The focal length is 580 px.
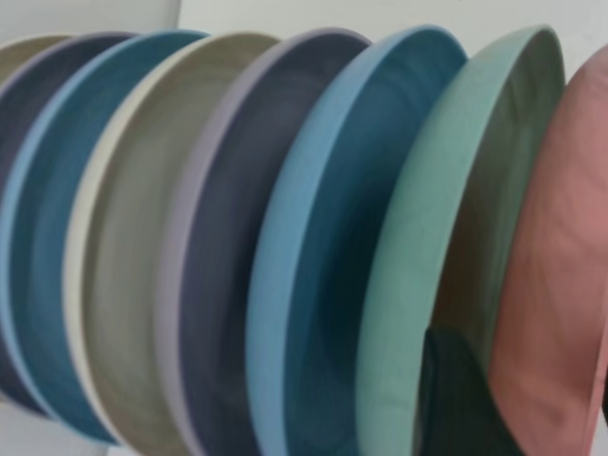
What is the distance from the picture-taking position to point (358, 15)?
1.274 ft

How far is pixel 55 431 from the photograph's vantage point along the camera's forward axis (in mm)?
481

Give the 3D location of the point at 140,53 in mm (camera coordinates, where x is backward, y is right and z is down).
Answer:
(-260, -72, -77)

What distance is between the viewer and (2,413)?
481mm

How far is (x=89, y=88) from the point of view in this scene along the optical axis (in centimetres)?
24.4

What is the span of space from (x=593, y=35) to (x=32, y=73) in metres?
0.290

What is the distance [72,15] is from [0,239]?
24.1cm

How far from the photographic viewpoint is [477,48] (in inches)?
13.89

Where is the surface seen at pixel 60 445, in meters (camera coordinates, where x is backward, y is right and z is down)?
(-0.479, -0.197, 0.176)

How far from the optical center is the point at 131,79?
25.9 centimetres

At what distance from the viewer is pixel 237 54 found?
24.7 centimetres

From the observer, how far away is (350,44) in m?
0.226

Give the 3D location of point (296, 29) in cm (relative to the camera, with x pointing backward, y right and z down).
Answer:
(-40.7, -0.5, -13.7)

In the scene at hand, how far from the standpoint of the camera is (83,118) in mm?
244
